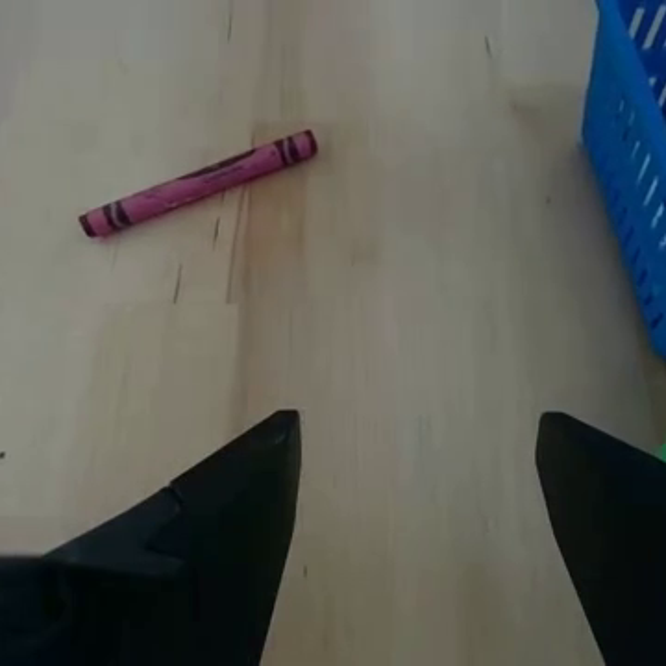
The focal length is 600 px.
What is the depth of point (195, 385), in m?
0.178
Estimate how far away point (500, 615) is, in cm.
15.5
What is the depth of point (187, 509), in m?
0.068
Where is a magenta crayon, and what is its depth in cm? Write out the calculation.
Position in the image: (289, 150)
Edge pixels: (84, 228), (314, 141)
Size in the image = √((314 - 84)² + (228 - 141)²) = 246 px
Real size ≈ 8.1 cm
Distance from the camera = focal length · real size / size in the image = 600 · 8.1 / 246 = 19.8 cm
